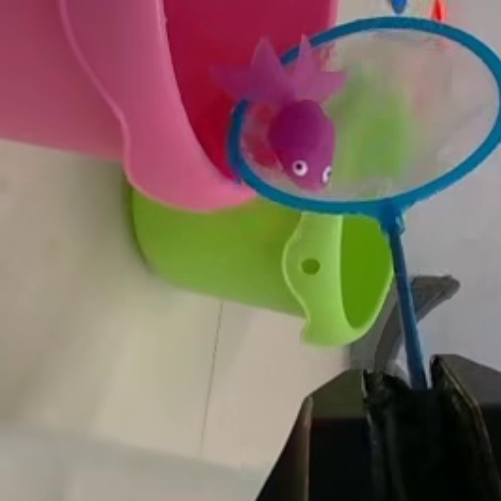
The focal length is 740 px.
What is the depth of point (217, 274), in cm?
30.7
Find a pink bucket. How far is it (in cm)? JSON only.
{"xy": [46, 10], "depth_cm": 14.5}
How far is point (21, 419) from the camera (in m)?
0.267
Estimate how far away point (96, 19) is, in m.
0.142
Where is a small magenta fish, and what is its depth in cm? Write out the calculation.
Location: (300, 136)
Endpoints: (258, 46), (334, 149)
Size in the image = sqrt((334 - 258)**2 + (149 - 46)**2) = 128 px
Physical size ~ 3.1 cm
Depth = focal length * physical size / size in the image = 740 * 3.1 / 128 = 17.9 cm
